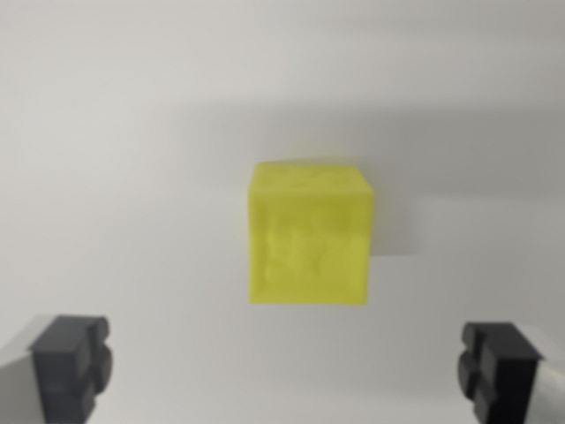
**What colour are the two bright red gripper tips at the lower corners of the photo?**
The gripper tips aren't red; they are dark grey to black.

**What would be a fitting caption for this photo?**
Yellow block ahead of an open gripper

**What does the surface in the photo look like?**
It is a plain, smooth, pale grey or white surface with soft shadows across it.

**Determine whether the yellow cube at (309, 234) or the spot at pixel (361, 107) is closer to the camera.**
yellow cube at (309, 234)

